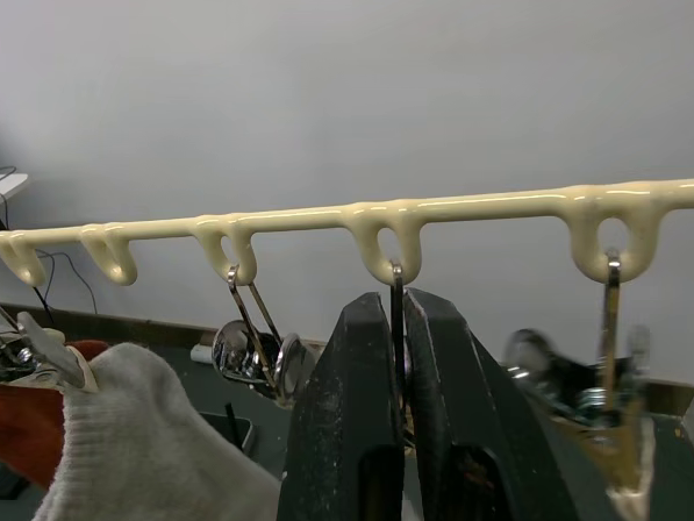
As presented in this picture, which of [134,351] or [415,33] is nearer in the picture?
[134,351]

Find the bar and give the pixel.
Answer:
(469, 208)

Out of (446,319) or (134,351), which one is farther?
(134,351)

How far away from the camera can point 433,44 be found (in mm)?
677

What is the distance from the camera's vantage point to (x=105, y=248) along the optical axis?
0.504 ft

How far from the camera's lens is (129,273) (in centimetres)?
15.8

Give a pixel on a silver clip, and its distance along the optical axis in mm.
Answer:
(398, 285), 110 mm

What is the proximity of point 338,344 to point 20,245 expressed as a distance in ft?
0.449

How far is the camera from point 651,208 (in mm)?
102

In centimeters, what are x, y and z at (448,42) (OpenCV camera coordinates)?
(15.0, -32.5, 67.0)

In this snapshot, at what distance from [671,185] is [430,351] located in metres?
0.073

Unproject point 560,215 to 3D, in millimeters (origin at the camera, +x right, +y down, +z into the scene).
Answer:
(52, -11, 110)

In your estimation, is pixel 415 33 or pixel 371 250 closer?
pixel 371 250

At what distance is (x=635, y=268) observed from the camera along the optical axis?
114 mm

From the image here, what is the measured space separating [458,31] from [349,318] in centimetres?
69.0

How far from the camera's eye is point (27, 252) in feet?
0.523

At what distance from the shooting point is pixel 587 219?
0.107m

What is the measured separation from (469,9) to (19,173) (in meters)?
1.024

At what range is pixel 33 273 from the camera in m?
0.163
